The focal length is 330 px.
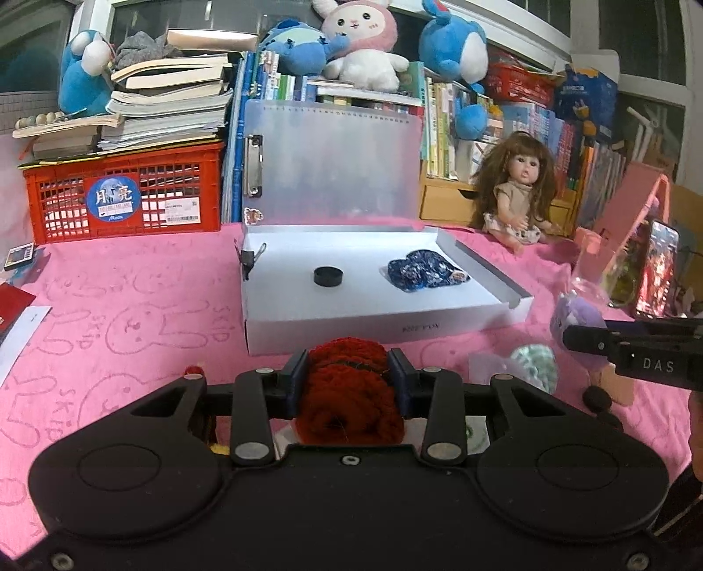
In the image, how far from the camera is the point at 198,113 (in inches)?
16.24

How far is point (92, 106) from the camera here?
14.59 inches

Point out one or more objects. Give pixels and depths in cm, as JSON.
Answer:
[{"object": "white box", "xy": [377, 327], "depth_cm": 27.4}, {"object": "red knitted toy", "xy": [351, 395], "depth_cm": 11.0}, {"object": "red crate", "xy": [128, 193], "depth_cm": 43.2}]

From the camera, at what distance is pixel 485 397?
87mm

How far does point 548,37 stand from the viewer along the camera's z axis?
67.3 centimetres

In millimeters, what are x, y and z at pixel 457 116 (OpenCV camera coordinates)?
(227, -343, 613)

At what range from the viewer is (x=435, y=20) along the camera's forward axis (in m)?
0.548

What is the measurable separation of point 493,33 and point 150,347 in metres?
1.033

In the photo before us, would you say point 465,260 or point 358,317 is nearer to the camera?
point 358,317

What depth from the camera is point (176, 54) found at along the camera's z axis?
38.2 cm

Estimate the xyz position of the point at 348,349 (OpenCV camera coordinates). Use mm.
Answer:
(-1, 30, 135)

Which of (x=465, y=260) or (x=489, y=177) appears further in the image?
(x=489, y=177)

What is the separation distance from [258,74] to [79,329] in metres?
0.437

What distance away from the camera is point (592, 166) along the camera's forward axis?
681 millimetres

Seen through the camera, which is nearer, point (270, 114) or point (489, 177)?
point (270, 114)

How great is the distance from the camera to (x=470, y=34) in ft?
1.768

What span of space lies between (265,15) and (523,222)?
763 millimetres

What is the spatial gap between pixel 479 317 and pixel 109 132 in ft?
1.877
